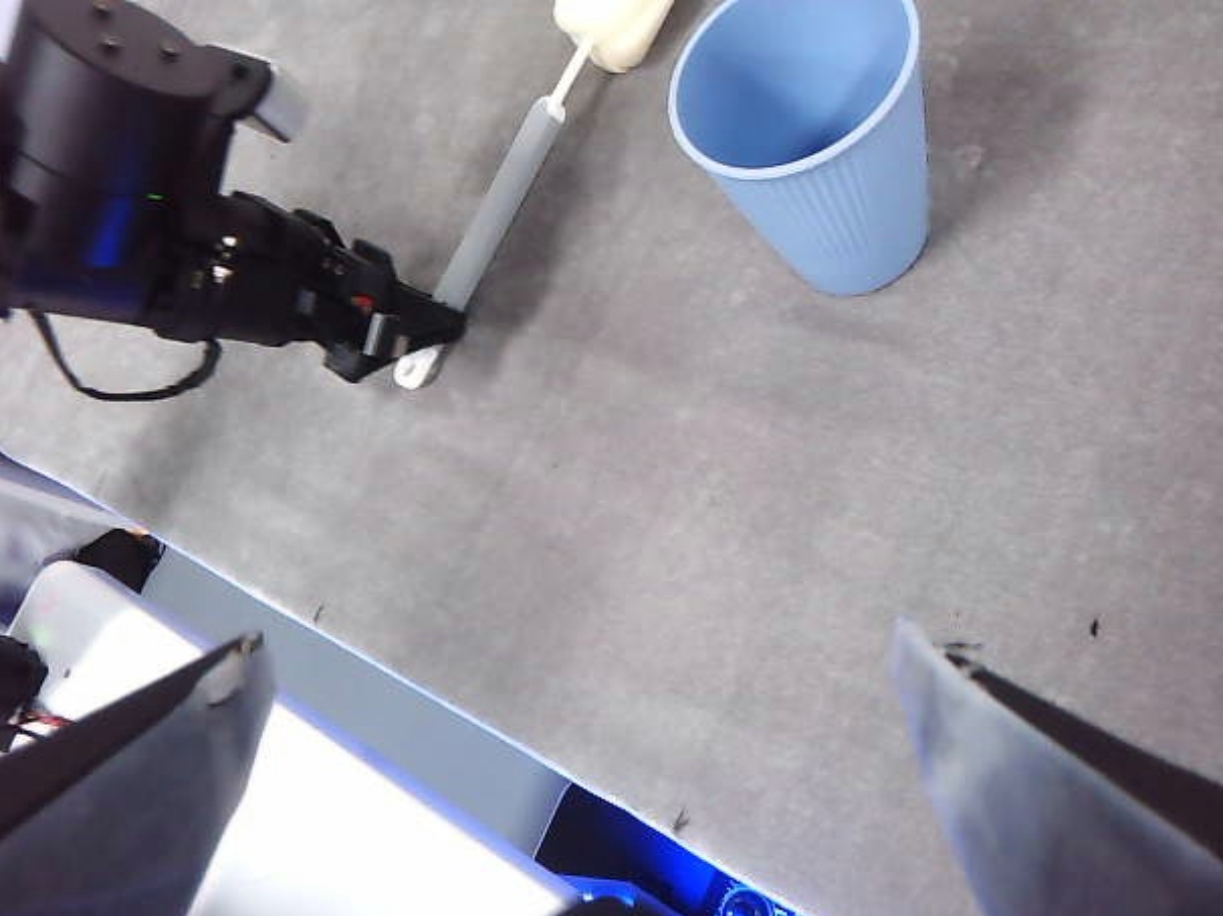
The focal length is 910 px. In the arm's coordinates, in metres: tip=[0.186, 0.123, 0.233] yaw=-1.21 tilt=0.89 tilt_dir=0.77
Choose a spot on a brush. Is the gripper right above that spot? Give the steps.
Brush: pixel (499, 200)
Spot straight below the gripper: (868, 796)
Offset right in the picture ≈ -0.152 m
Offset up in the picture ≈ 0.301 m
Picture right, in the arm's axes = (cos(yaw), sin(yaw)) = (cos(-1.21), sin(-1.21)) = (0.353, -0.936)
Picture up, in the arm's axes = (-sin(yaw), cos(yaw)) = (0.936, 0.353)
Move = offset right × picture right + offset up × picture up = -0.152 × (0.353, -0.936) + 0.301 × (0.936, 0.353) = (0.228, 0.249) m
Goal = tip + move = (0.186, 0.123) + (0.228, 0.249) = (0.414, 0.372) m
Distance to move = √(0.228² + 0.249²) = 0.338 m
Lined up (within 0.02 m)? 0.338 ≥ 0.02, so no
